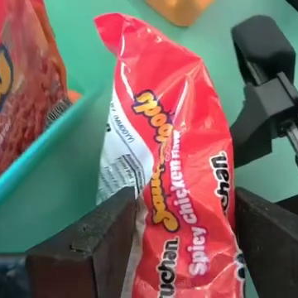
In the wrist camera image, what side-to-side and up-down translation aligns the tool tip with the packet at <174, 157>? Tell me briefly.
0.5 centimeters to the left and 2.0 centimeters up should do it.

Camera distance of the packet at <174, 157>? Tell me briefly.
The camera is 9.7 centimeters from the packet at <174, 157>.

